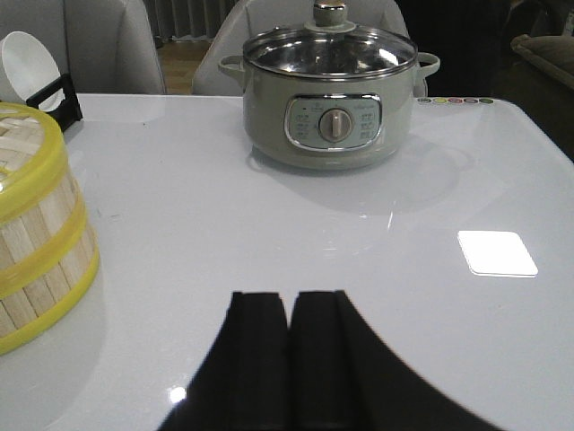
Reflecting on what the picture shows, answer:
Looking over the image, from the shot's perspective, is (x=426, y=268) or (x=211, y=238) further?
(x=211, y=238)

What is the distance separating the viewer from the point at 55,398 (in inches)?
13.45

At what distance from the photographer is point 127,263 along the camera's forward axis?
1.528 ft

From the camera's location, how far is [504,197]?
1.847ft

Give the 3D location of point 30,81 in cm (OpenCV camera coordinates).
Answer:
(-39.7, -19.4, 70.0)

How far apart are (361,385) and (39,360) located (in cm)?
37.6

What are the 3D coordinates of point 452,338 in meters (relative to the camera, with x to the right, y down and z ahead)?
(0.145, 0.114, 0.383)

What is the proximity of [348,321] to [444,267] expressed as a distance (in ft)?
1.27

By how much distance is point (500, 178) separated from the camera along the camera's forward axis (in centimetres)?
60.2

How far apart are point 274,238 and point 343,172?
17.2 cm

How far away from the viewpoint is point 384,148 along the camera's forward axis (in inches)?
23.08

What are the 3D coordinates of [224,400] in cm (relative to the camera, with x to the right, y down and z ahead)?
(-1.0, 3.3, 7.6)

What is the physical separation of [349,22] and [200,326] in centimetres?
44.4

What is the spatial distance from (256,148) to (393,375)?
61.0 cm

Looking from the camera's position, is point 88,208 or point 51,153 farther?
point 88,208

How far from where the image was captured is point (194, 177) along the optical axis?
608mm

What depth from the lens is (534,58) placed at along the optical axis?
1.45 metres

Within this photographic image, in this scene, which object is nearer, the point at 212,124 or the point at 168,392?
the point at 168,392

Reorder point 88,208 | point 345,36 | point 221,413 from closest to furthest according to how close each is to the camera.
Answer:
point 221,413, point 88,208, point 345,36

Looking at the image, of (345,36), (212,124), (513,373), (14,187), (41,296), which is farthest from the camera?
(212,124)

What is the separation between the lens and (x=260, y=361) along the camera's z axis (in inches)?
3.45

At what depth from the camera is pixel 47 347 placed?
0.38 metres

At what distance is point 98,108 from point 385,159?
0.52 m
